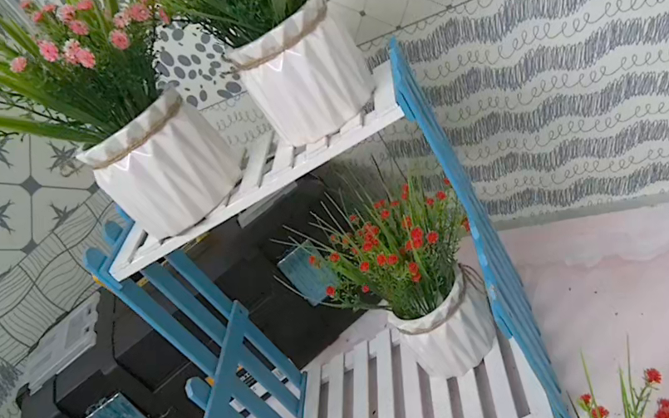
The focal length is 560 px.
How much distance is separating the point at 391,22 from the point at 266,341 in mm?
361

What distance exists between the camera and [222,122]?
886 millimetres

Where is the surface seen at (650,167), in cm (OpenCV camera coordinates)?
(35.8, -4.6, 57.6)

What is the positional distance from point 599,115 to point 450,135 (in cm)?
18.6

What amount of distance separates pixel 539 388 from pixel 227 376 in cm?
29.9

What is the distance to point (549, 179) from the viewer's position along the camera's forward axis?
2.143 feet

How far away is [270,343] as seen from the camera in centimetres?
66.7

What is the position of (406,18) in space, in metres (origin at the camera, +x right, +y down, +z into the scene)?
(0.084, -0.192, 0.625)

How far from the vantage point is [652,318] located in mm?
466

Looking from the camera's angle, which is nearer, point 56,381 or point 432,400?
point 432,400

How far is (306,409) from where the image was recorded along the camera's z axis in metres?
0.655

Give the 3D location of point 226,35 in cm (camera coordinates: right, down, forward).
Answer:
(-7.2, -11.8, 45.5)

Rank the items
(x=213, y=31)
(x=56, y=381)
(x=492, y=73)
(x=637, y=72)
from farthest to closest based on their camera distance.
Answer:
(x=56, y=381)
(x=492, y=73)
(x=637, y=72)
(x=213, y=31)

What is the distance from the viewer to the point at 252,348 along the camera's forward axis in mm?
665

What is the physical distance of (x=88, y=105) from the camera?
0.439 metres

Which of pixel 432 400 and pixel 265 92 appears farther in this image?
pixel 432 400

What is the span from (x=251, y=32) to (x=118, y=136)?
11.5cm

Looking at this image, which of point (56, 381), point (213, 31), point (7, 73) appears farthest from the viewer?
point (56, 381)

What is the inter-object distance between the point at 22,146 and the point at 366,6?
0.513 m

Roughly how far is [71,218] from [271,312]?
14.32 inches

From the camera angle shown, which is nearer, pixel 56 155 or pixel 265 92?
pixel 265 92

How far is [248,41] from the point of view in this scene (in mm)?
455

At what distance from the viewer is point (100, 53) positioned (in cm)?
40.8
